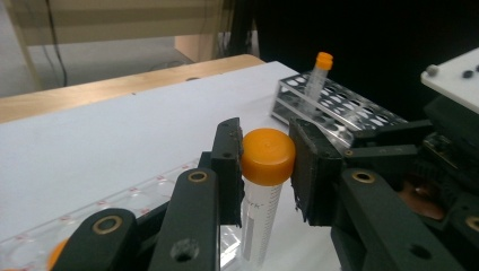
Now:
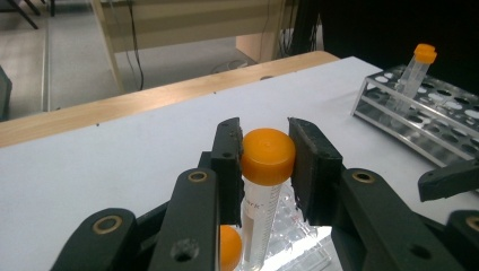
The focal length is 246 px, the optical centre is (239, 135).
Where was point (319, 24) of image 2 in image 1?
[253, 29]
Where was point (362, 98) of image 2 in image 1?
[277, 100]
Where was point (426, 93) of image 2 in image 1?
[328, 96]
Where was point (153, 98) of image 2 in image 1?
[61, 99]
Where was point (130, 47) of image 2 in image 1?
[48, 41]
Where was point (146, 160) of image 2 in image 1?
[42, 169]
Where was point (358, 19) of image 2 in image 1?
[288, 27]
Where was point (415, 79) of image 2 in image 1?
[318, 83]
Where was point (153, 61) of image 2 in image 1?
[80, 58]
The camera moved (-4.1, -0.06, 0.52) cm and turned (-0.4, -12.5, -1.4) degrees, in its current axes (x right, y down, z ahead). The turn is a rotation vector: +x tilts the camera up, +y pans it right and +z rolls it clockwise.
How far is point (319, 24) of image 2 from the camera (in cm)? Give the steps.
Same point in image 1: (253, 29)
Lens distortion: small
Without the rotation = (253, 29) rotated by (0.4, 12.5, 1.4) degrees = (311, 24)
Disparity in x = 311 − 319 = -8 px, too small to triangulate
Depth by eye ≈ 149.9 cm
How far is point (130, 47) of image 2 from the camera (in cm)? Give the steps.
Same point in image 1: (48, 41)
Lens distortion: small
Without the rotation = (48, 41) rotated by (0.4, 12.5, 1.4) degrees = (124, 48)
Disparity in x = 124 − 130 = -6 px, too small to triangulate
Depth by eye ≈ 141.6 cm
